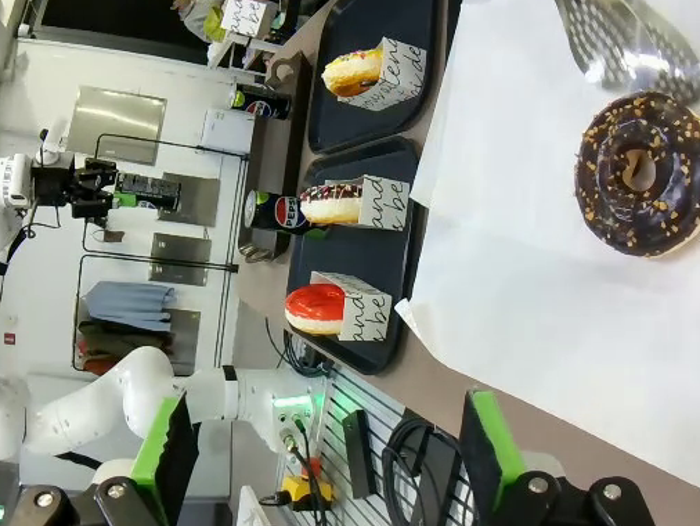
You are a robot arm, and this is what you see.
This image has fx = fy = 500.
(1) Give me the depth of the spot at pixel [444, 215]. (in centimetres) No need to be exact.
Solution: Maybe 43 cm.
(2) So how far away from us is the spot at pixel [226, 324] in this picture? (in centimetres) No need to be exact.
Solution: Estimated at 375 cm.
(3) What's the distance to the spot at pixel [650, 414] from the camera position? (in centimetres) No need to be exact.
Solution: Around 24 cm.
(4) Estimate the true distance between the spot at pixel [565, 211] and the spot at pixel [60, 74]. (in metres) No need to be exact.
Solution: approx 3.90 m
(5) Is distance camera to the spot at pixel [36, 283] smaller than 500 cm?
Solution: Yes.
